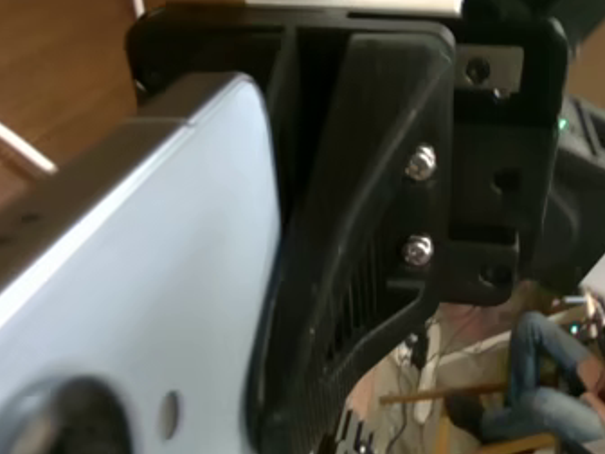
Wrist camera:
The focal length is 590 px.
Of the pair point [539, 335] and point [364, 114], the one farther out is point [539, 335].
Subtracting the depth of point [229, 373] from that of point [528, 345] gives 66.7 in.
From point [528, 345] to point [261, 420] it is 73.7 in.
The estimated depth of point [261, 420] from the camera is 3.0 in.
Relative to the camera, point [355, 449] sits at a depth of 21.1 in.
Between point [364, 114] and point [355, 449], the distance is 19.4 in.
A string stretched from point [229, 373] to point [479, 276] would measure 3.5 in.
